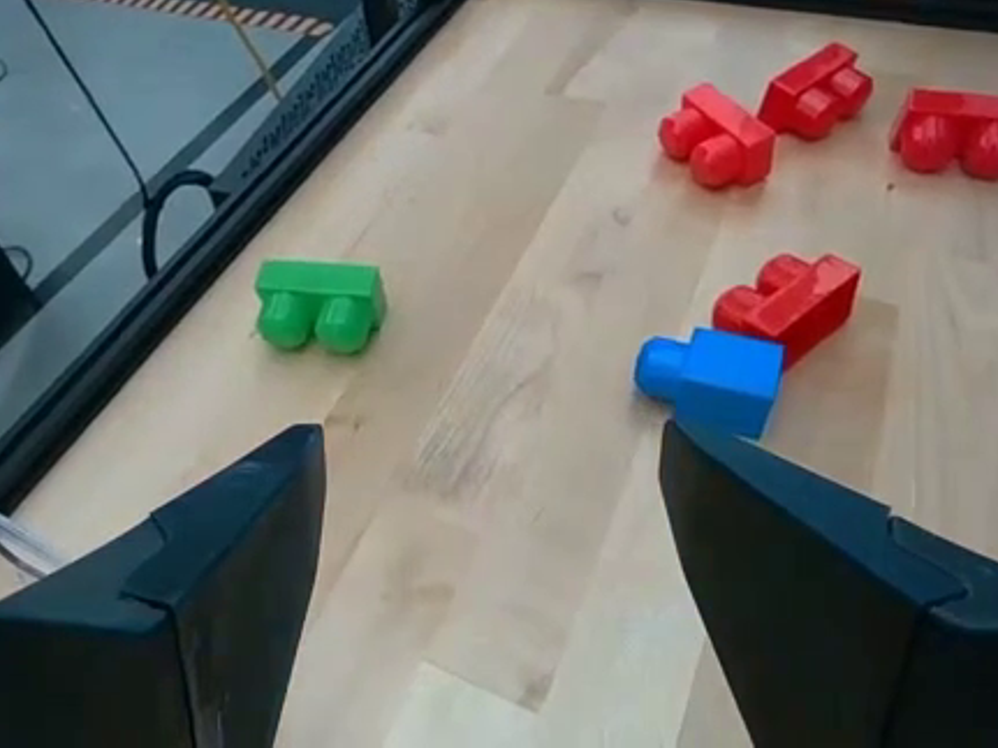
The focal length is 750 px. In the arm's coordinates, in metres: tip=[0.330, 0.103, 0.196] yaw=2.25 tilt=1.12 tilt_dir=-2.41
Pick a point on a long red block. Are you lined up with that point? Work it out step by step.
Long red block: pixel (795, 309)
Going straight down, the gripper lands: below the image
Gap right in the image ~ 0.142 m
Gap up in the image ~ 0.184 m
Image right, in the arm's axes = (cos(yaw), sin(yaw)) = (cos(2.25), sin(2.25)) = (-0.628, 0.778)
Image up, in the arm's axes = (-sin(yaw), cos(yaw)) = (-0.778, -0.628)
Move = gap right * image right + gap up * image up = 0.142 * (-0.628, 0.778) + 0.184 * (-0.778, -0.628) = (-0.232, -0.005) m
New position = tip + move = (0.330, 0.103) + (-0.232, -0.005) = (0.098, 0.098) m
Length of the move = sqrt((-0.232)**2 + (-0.005)**2) = 0.232 m
Lined up (within 0.02 m)? 0.232 >= 0.02, so no
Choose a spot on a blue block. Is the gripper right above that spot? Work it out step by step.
Blue block: pixel (712, 376)
Going straight down, the gripper lands: below the image
Gap right in the image ~ 0.097 m
Gap up in the image ~ 0.150 m
Image right, in the arm's axes = (cos(yaw), sin(yaw)) = (cos(2.25), sin(2.25)) = (-0.628, 0.778)
Image up, in the arm's axes = (-sin(yaw), cos(yaw)) = (-0.778, -0.628)
Move = gap right * image right + gap up * image up = 0.097 * (-0.628, 0.778) + 0.150 * (-0.778, -0.628) = (-0.178, -0.019) m
New position = tip + move = (0.330, 0.103) + (-0.178, -0.019) = (0.152, 0.084) m
Length of the move = sqrt((-0.178)**2 + (-0.019)**2) = 0.179 m
Lined up (within 0.02 m)? 0.179 >= 0.02, so no
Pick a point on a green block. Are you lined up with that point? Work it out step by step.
Green block: pixel (320, 297)
Going straight down, the gripper lands: below the image
Gap right in the image ~ -0.080 m
Gap up in the image ~ 0.220 m
Image right, in the arm's axes = (cos(yaw), sin(yaw)) = (cos(2.25), sin(2.25)) = (-0.628, 0.778)
Image up, in the arm's axes = (-sin(yaw), cos(yaw)) = (-0.778, -0.628)
Move = gap right * image right + gap up * image up = -0.080 * (-0.628, 0.778) + 0.220 * (-0.778, -0.628) = (-0.121, -0.200) m
New position = tip + move = (0.330, 0.103) + (-0.121, -0.200) = (0.209, -0.097) m
Length of the move = sqrt((-0.121)**2 + (-0.200)**2) = 0.234 m
Lined up (within 0.02 m)? 0.234 >= 0.02, so no
